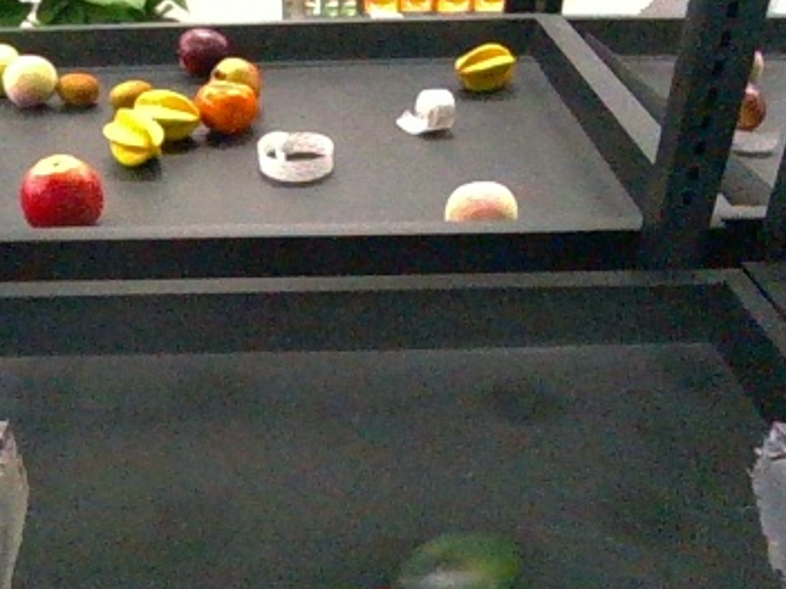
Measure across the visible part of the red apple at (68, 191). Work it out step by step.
Physical size ≈ 9.1 cm
Edge pixels: (21, 191), (101, 191)
Size in the image = 101 − 21 = 80 px
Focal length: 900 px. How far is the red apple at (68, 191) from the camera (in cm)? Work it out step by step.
Depth = focal length × physical size / size in the image = 900 × 9.1 / 80 = 102.4 cm
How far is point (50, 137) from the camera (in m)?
1.288
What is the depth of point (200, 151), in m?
1.229
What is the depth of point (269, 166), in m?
1.158
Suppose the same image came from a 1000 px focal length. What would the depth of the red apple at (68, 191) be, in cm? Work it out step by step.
Depth = focal length × physical size / size in the image = 1000 × 9.1 / 80 = 113.8 cm
